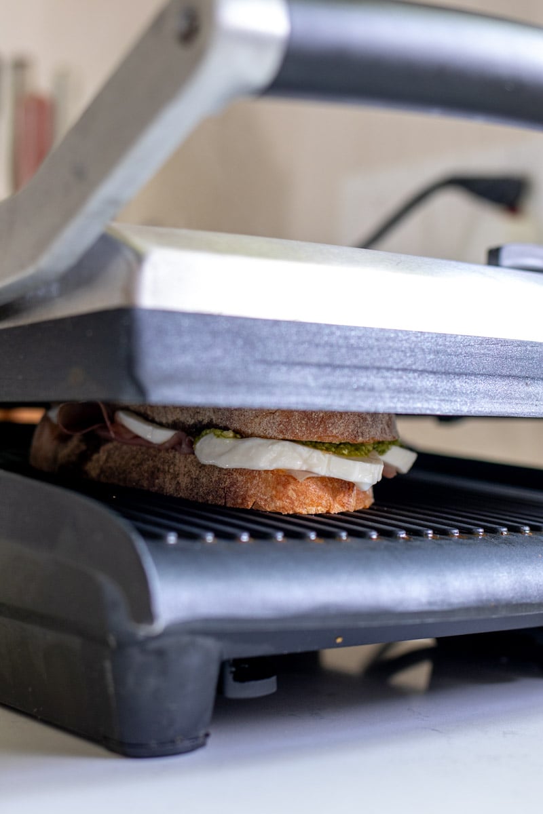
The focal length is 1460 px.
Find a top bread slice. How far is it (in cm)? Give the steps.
Location: (273, 422)
Edge pixels: (125, 407), (396, 431)
Span in the image = √((396 - 125)² + (431 - 407)²) = 272 px
True span ≈ 9.7 cm
Depth = focal length × true span / span in the image = 1460 × 9.7 / 272 = 52.1 cm
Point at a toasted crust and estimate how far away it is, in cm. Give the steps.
Location: (191, 477)
Edge pixels: (32, 448), (367, 506)
Span in the image = √((367 - 32)² + (506 - 448)²) = 340 px
True span ≈ 12.4 cm
Depth = focal length × true span / span in the image = 1460 × 12.4 / 340 = 53.2 cm
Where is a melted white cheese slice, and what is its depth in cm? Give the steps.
Location: (286, 459)
Edge pixels: (195, 446), (382, 472)
Span in the image = √((382 - 195)² + (472 - 446)²) = 189 px
True span ≈ 6.7 cm
Depth = focal length × true span / span in the image = 1460 × 6.7 / 189 = 51.8 cm
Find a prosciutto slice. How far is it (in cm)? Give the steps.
Location: (111, 427)
Edge pixels: (58, 411), (193, 450)
Span in the image = √((193 - 58)² + (450 - 411)²) = 141 px
True span ≈ 5.7 cm
Depth = focal length × true span / span in the image = 1460 × 5.7 / 141 = 59.0 cm
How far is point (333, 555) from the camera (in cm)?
44.1
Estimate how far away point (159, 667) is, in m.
0.429
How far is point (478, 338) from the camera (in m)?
0.474
